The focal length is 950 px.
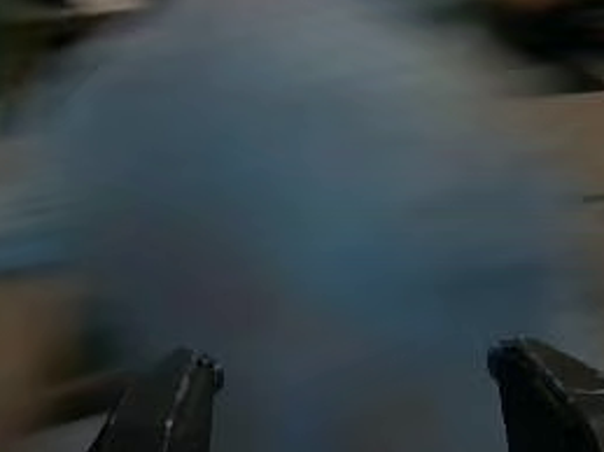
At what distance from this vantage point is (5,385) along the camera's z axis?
0.346 m

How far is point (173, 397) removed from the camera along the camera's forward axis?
9.2 centimetres

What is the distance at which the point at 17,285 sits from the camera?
0.421m

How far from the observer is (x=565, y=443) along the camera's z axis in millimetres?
85

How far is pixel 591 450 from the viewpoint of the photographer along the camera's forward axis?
0.081 meters

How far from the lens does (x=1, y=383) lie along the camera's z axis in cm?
34.8
